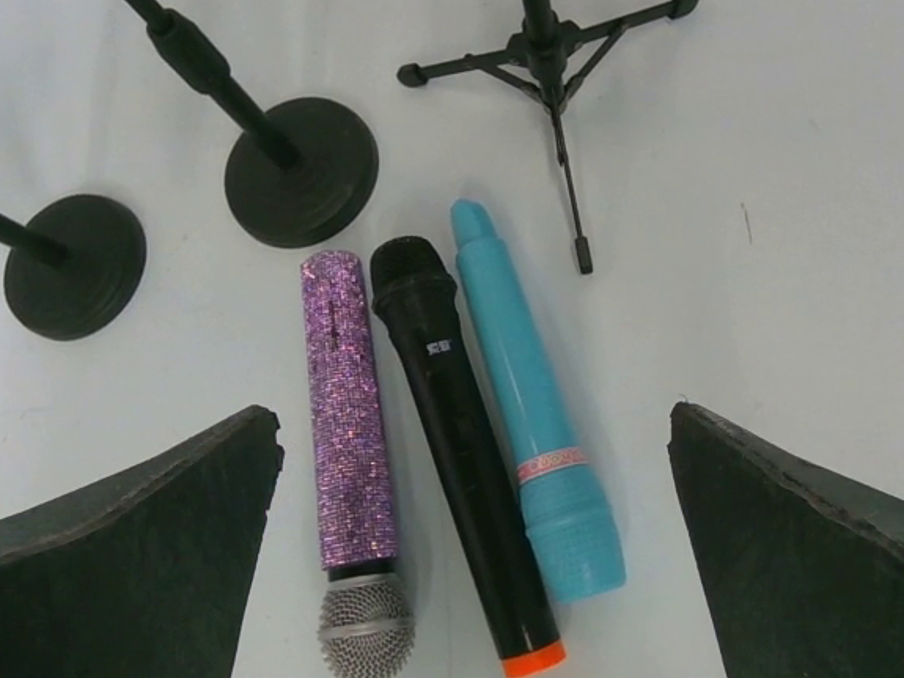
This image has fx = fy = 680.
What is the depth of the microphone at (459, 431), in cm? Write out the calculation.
True size ≈ 23.9 cm
Endpoints: (395, 239), (539, 670)
Size in the image = √((539 - 395)² + (670 - 239)²) = 454 px
Distance from the camera = focal length × true size / size in the image = 680 × 23.9 / 454 = 35.8 cm
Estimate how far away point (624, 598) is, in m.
0.349
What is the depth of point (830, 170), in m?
0.386
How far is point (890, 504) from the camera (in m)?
0.089
